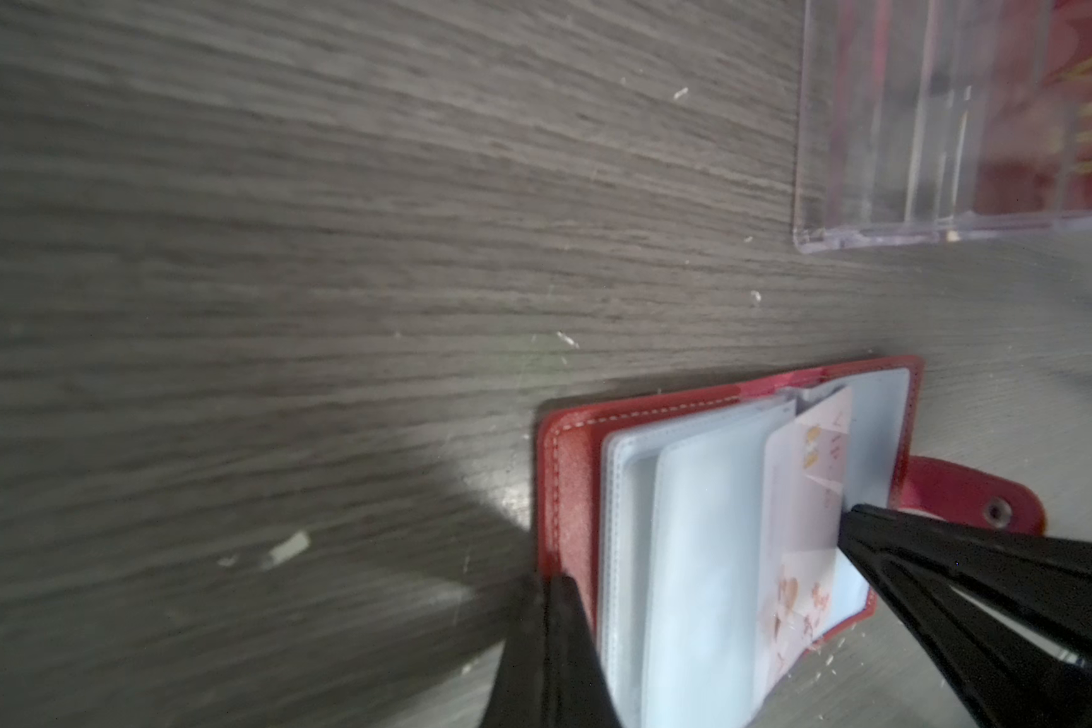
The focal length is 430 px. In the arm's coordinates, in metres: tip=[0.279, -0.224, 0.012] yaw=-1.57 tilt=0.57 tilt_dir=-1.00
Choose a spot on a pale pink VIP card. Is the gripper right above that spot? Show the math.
Pale pink VIP card: at (808, 446)
Going straight down, the gripper lands at: (528, 600)
Gap right in the image ≈ 0.091 m
Gap up in the image ≈ 0.022 m
Image right, in the arm's axes = (cos(yaw), sin(yaw)) = (cos(-1.57), sin(-1.57)) = (0.001, -1.000)
Image up, in the arm's axes = (-sin(yaw), cos(yaw)) = (1.000, 0.001)
Move = gap right × image right + gap up × image up = 0.091 × (0.001, -1.000) + 0.022 × (1.000, 0.001) = (0.022, -0.091) m
Target = tip + move = (0.279, -0.224) + (0.022, -0.091) = (0.301, -0.315) m
Distance to move = √(0.022² + (-0.091)²) = 0.094 m
Lined up (within 0.02 m)? 0.094 ≥ 0.02, so no
